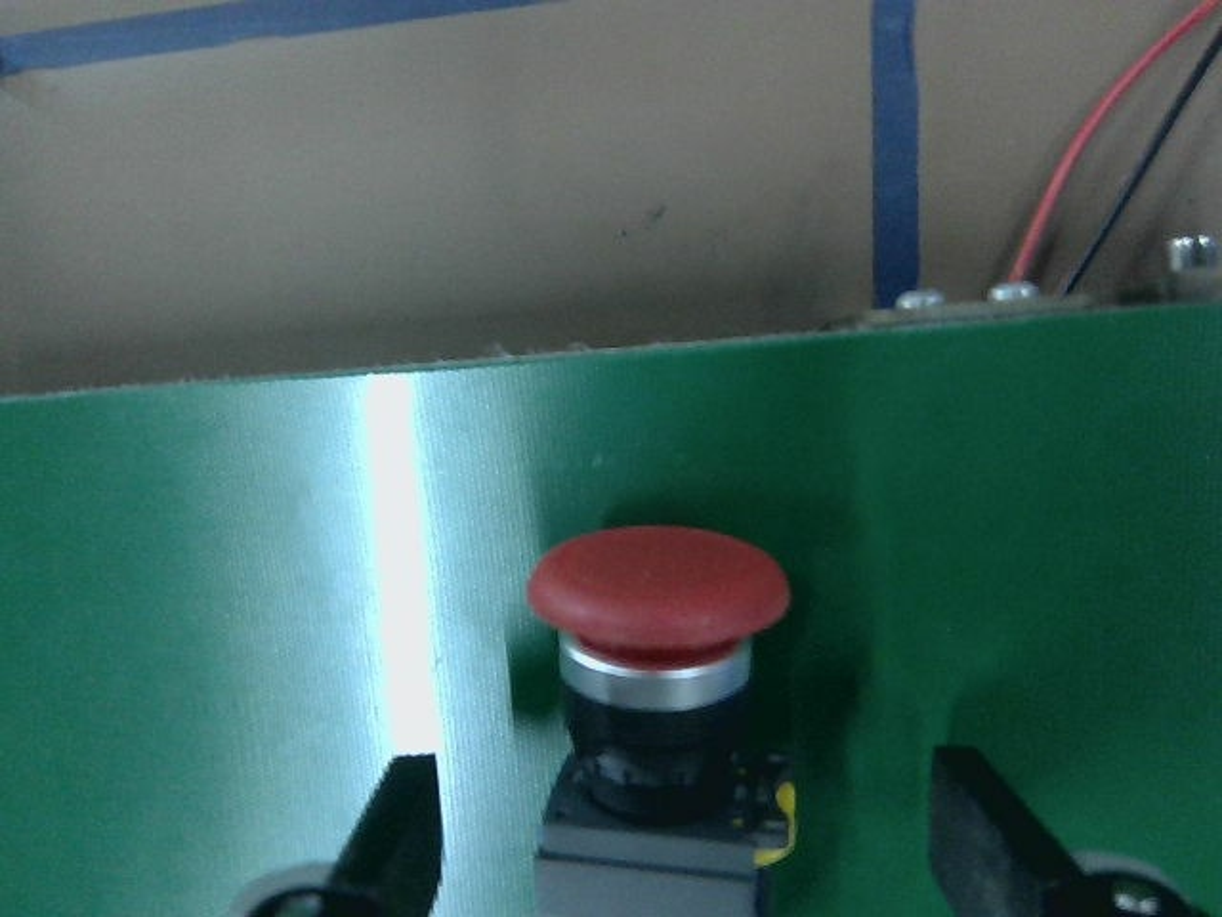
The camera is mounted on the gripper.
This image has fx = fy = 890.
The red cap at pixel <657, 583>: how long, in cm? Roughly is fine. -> About 4 centimeters
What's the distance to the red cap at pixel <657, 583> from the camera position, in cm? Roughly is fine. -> About 13 centimeters
